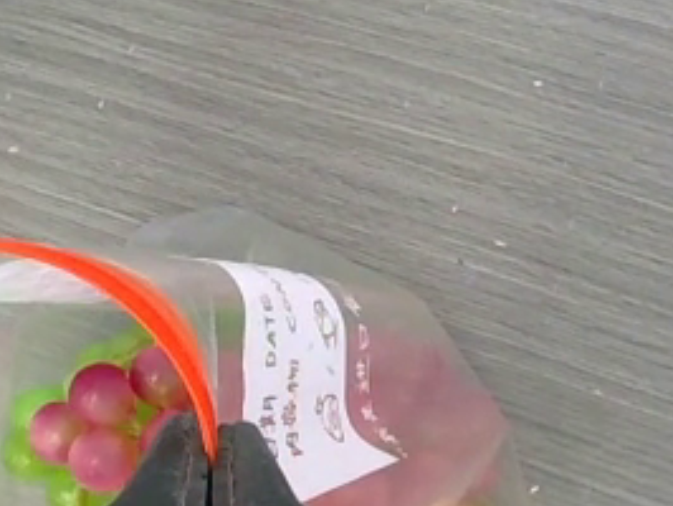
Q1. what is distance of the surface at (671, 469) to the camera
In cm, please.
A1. 35.8 cm.

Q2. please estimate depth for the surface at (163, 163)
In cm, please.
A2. 40.6 cm.

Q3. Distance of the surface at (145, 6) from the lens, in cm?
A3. 42.2 cm.

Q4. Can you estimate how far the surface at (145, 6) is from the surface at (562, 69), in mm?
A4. 172 mm.

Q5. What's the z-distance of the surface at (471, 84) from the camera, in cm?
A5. 39.8 cm.

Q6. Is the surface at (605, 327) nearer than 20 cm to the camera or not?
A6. No.

